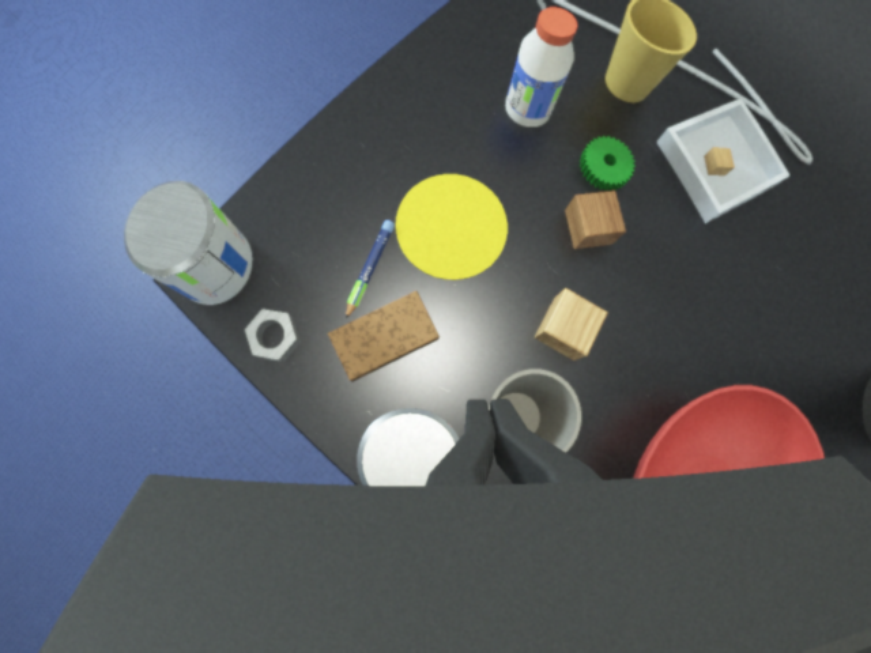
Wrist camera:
Please state the horizontal and vertical adjustment that aligns the gripper's axis with the can at <403, 448>.
A) 0.02 m left, 0.11 m down
B) 0.02 m left, 0.11 m up
-> A)
What is the Euclidean distance from the gripper fingertips to the pencil at <369, 267>?
A) 0.17 m
B) 0.34 m
C) 0.68 m
-> B)
Which way, and how far, should the hand shift sideways to be centered on the can at <187, 242>?
A) 0.17 m right
B) 0.17 m left
-> B)
In the direction the gripper is pointing, how far off is the can at <187, 242>?
A) 0.13 m
B) 0.25 m
C) 0.90 m
D) 0.47 m
-> B)
whats the distance to the box at <384, 336> from the gripper fingers
A) 0.20 m
B) 0.31 m
C) 0.48 m
-> B)
gripper to the cube at <570, 325>: go left or go right?
A) left
B) right
-> B)
how far ahead of the gripper tips is the cup at <543, 404> along its axis
A) 0.08 m
B) 0.12 m
C) 0.27 m
D) 0.18 m
-> C)
Where's the nut at <260, 327> relative to the claw, left or right?
A) left
B) right
-> A)
